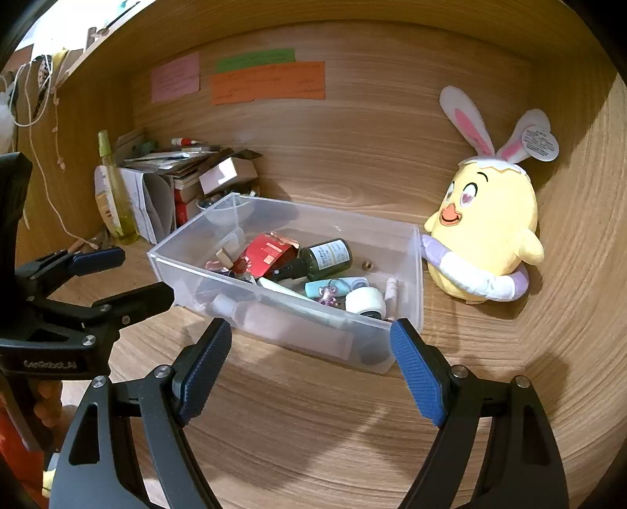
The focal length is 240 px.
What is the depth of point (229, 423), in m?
0.157
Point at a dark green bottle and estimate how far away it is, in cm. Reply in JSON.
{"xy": [321, 260], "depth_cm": 27.1}
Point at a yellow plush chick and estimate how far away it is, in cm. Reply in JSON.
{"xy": [486, 218], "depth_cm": 19.5}
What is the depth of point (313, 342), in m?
0.200
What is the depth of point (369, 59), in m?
0.248
